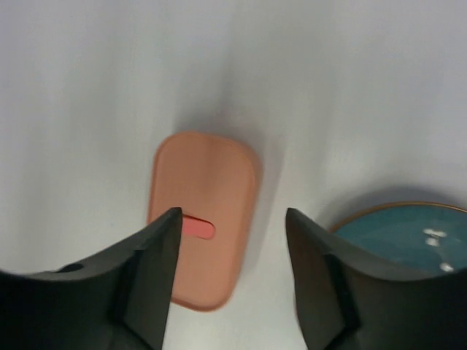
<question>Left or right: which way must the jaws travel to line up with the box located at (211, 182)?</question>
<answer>Going by the photo, left.</answer>
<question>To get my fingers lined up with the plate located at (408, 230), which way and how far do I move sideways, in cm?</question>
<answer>16.2 cm to the right or so.</answer>
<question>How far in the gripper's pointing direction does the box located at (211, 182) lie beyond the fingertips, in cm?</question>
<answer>Looks like 8.9 cm.</answer>
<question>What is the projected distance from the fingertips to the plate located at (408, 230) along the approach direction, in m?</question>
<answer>0.051 m more.</answer>
